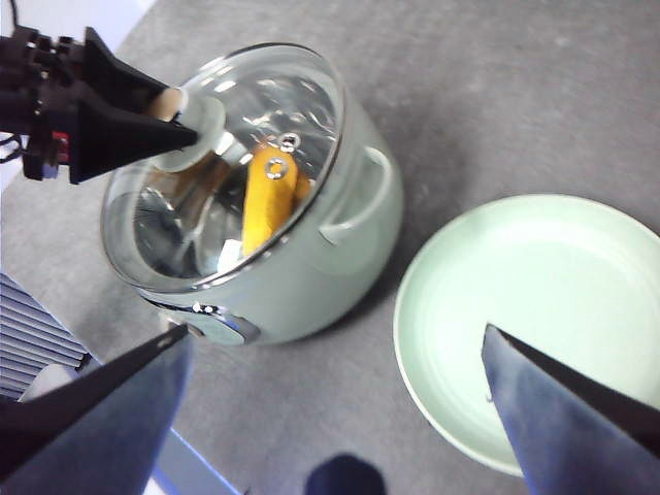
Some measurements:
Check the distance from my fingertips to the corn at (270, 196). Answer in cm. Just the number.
29.2
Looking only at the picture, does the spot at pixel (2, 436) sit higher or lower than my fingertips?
lower
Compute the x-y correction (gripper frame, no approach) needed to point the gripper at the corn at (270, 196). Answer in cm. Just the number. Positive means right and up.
-5.9, -3.5
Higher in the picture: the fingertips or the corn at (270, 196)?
the corn at (270, 196)
